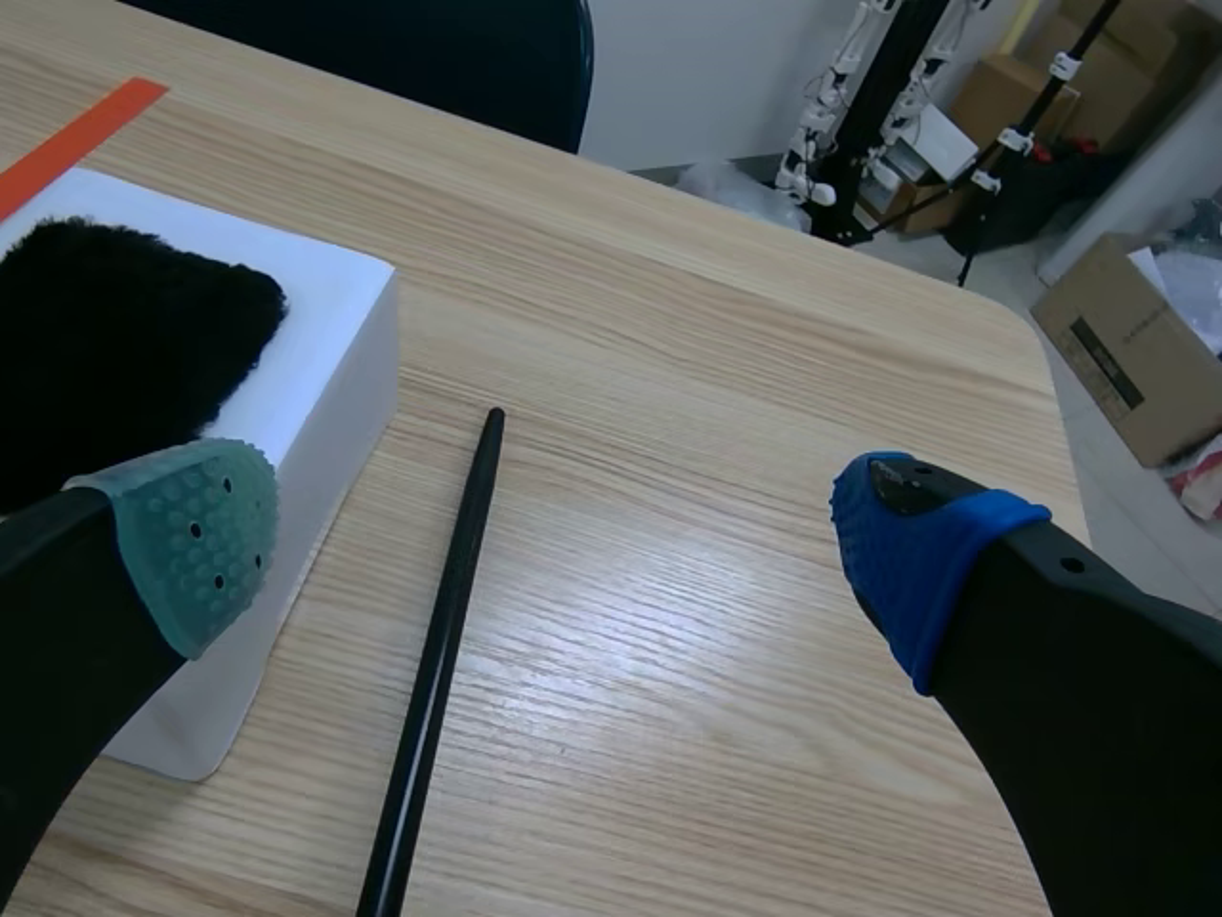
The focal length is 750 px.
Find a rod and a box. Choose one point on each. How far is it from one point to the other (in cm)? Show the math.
Rod: at (396, 835), depth ≈ 22.7 cm
Box: at (1142, 363), depth ≈ 165.0 cm
Gap in the image plane ≈ 127.2 cm
Depth gap = 165.0 - 22.7 = 142.3 cm
Distance = sqrt(gap in the image plane^2 + depth gap^2) = sqrt(127.2^2 + 142.3^2) = 190.9 cm
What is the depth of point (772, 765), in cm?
27.1
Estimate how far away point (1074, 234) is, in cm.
191.1
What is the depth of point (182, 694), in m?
0.182
